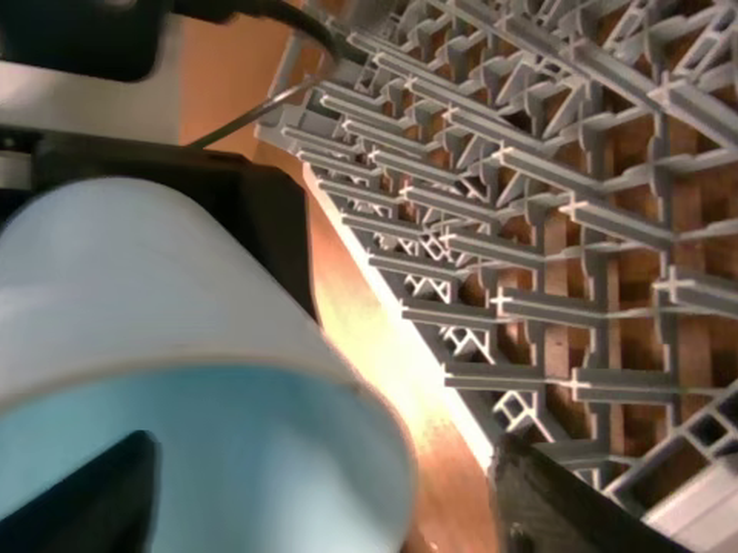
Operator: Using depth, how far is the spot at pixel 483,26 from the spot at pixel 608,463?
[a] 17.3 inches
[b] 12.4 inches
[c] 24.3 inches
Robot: b
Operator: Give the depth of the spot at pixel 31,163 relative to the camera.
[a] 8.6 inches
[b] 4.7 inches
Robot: b
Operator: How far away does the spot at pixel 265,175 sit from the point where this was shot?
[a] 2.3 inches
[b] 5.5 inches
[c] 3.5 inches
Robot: b
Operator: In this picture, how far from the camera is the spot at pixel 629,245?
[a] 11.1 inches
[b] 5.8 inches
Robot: a
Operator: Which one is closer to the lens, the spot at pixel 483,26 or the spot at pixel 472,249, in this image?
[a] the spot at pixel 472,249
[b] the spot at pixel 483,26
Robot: a
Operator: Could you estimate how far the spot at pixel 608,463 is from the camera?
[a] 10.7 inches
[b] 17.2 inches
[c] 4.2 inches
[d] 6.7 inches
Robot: a
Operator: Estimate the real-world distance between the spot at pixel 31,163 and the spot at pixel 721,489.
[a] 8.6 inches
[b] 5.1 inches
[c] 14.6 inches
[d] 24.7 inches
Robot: a
